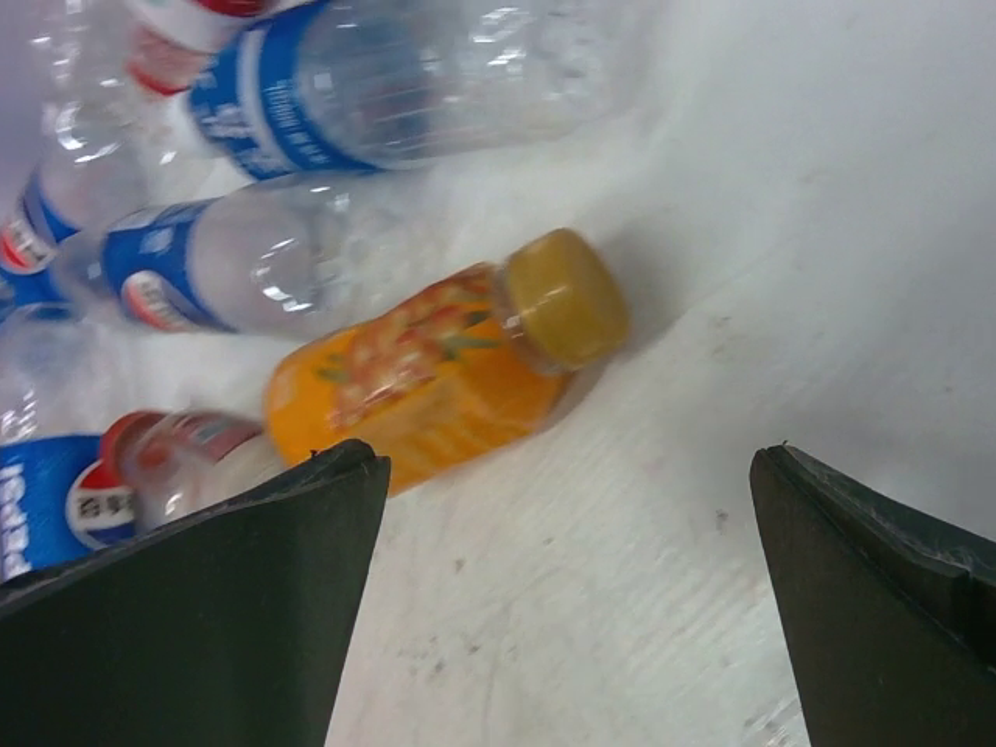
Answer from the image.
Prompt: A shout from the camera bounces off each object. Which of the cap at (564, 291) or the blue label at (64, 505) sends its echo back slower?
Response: The blue label

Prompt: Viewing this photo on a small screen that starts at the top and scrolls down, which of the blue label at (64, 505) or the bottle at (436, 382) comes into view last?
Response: The blue label

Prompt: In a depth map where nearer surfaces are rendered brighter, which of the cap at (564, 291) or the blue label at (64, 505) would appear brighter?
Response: The cap

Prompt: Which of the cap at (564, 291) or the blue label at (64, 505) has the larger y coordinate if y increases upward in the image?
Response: The cap

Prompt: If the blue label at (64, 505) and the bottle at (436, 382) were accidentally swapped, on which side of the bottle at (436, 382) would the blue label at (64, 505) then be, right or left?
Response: Right

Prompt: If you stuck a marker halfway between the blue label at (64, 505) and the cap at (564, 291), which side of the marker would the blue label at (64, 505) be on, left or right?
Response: Left

